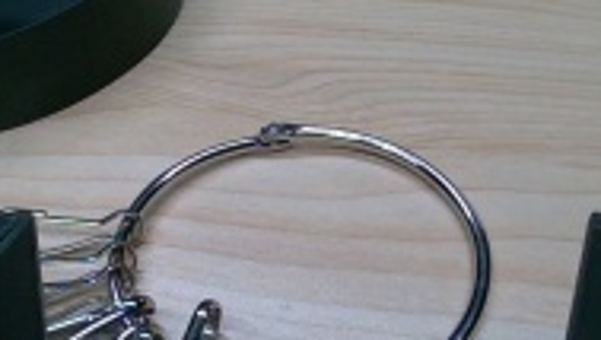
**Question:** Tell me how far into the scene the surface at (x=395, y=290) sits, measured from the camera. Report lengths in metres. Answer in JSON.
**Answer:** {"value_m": 0.16}

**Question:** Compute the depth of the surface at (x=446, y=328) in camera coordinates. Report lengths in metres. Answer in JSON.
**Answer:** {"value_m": 0.15}

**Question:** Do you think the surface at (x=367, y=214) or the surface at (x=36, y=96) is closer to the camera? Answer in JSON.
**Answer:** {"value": "surface at (x=367, y=214)"}

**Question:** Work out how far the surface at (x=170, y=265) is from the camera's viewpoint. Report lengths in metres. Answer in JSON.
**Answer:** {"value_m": 0.17}

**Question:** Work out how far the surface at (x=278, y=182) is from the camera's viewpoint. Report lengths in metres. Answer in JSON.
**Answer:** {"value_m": 0.19}

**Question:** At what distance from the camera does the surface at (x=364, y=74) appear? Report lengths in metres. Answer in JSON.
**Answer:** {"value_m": 0.22}

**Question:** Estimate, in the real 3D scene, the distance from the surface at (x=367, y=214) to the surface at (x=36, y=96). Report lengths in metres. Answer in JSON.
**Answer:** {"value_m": 0.11}

